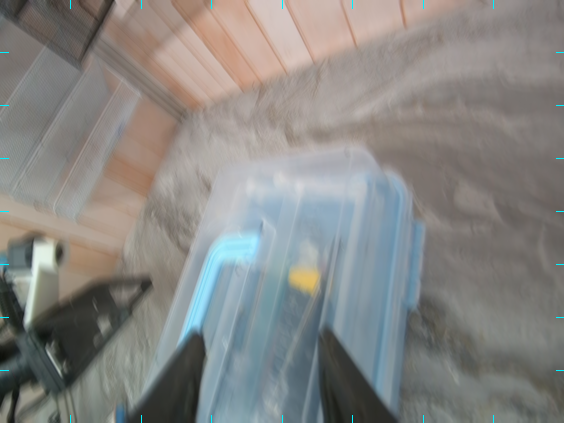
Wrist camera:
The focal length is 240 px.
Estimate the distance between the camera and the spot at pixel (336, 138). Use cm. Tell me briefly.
32 cm or so.
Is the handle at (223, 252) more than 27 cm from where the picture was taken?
No.
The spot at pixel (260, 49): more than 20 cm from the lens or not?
Yes.
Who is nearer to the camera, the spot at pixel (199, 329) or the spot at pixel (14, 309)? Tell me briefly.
Looks like the spot at pixel (199, 329).
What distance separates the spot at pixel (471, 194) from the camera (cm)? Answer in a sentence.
The camera is 21 cm from the spot at pixel (471, 194).
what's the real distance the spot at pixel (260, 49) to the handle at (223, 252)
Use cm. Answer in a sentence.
It's about 44 cm.
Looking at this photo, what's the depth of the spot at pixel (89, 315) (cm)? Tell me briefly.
Depth: 22 cm.
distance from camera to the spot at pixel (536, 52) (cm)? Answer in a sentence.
I'd estimate 23 cm.
